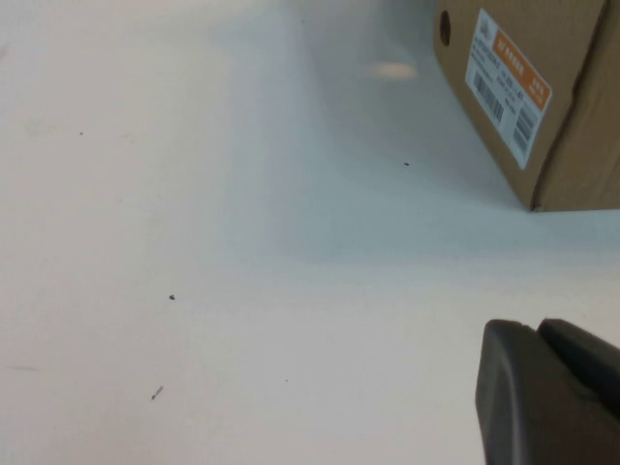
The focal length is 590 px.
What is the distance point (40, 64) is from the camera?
43.7cm

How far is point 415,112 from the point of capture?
16.16 inches

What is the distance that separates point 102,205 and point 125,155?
0.160 ft

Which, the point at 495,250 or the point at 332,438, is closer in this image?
the point at 332,438

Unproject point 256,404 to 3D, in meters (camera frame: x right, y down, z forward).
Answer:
(-0.020, 0.064, 0.237)

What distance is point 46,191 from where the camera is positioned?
0.330 metres

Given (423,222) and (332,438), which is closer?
(332,438)

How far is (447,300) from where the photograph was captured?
284mm

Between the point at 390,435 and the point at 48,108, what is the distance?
308 mm

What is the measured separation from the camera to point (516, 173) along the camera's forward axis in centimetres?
34.0

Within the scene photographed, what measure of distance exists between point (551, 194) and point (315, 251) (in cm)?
13.5

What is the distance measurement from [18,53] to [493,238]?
0.372m

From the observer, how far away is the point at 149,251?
0.980ft

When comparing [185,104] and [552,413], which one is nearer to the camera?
[552,413]

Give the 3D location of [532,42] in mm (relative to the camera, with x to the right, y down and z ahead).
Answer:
(120, -108, 316)

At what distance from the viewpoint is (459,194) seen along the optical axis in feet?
1.133

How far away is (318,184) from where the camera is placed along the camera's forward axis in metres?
0.346
